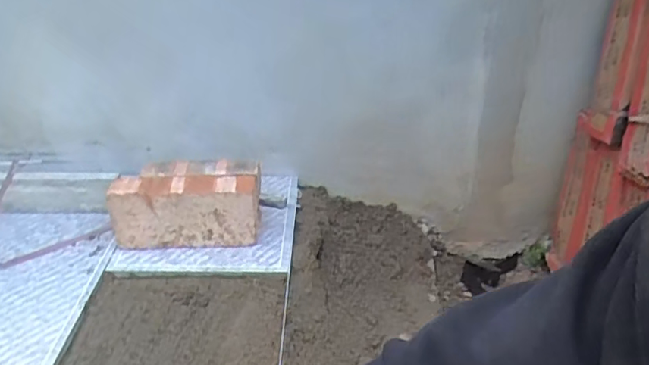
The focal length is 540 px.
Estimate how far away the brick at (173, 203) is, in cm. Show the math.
Edge pixels: (106, 204), (259, 201)
Real size ≈ 26.4 cm
Apparent size = √((259 - 106)² + (204 - 201)²) = 153 px
Depth = focal length × real size / apparent size = 540 × 26.4 / 153 = 93.2 cm
